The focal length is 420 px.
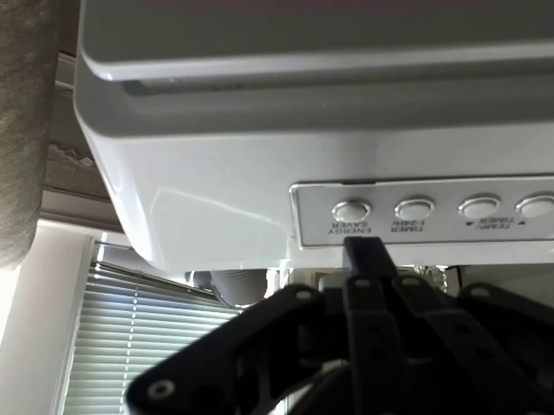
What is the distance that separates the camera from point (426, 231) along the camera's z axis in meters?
0.188

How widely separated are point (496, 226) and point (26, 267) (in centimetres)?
110.1

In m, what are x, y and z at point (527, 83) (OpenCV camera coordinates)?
(0.083, -0.041, 0.138)

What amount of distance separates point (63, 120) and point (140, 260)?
436 millimetres

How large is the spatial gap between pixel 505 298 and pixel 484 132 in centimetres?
5.7

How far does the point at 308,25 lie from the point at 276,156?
45 millimetres

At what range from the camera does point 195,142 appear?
0.493 feet

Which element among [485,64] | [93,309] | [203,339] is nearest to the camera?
[203,339]

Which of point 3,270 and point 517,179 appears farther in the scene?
point 3,270

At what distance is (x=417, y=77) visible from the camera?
13.9 centimetres

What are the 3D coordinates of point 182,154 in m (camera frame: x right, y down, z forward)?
(-0.034, -0.019, 0.155)

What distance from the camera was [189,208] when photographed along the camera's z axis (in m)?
0.181

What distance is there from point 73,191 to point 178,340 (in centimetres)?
48.3

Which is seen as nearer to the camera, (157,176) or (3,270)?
(157,176)

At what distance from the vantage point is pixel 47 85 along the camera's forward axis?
418 mm

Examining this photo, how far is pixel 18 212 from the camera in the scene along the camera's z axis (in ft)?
2.037

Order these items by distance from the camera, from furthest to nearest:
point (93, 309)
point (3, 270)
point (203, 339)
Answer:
point (93, 309) > point (3, 270) > point (203, 339)

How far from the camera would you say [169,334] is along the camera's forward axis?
3.762 feet

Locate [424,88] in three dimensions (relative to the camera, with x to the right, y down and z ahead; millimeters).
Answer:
(50, -40, 141)

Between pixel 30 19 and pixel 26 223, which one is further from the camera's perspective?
pixel 26 223

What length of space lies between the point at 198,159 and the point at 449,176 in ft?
0.310

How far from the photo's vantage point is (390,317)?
102 millimetres

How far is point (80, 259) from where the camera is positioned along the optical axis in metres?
1.087
